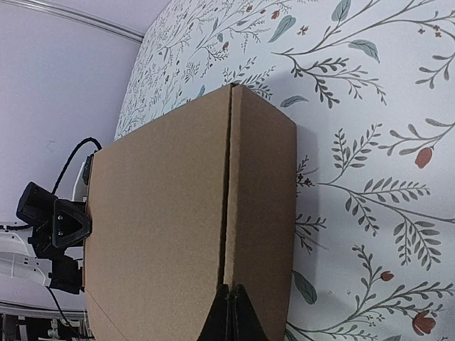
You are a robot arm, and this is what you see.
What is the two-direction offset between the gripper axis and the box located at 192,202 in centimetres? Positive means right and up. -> [-1.9, 2.1]
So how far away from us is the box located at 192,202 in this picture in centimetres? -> 12.1
